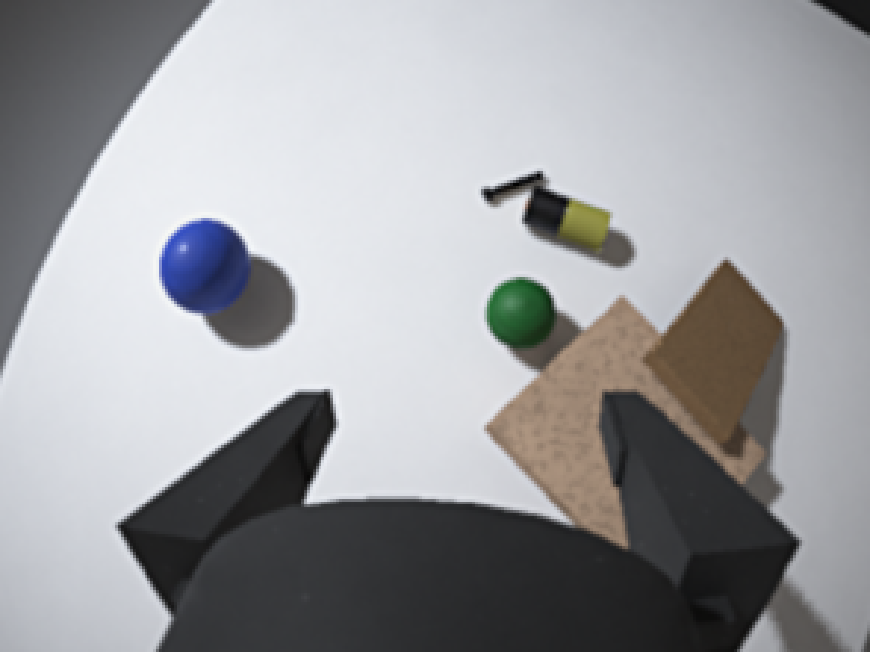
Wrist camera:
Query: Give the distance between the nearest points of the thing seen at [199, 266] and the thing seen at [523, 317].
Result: 13.9cm
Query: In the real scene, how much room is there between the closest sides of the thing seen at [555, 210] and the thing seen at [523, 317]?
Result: 3.8cm
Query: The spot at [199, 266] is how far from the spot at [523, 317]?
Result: 17.6cm
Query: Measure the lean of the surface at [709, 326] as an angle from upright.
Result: 65°
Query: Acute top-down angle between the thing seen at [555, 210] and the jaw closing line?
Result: 19°
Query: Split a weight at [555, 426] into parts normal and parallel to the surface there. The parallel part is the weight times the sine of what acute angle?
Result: 0°
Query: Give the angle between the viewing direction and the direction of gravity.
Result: 16°
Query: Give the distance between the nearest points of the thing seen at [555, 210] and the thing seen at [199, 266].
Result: 16.3cm
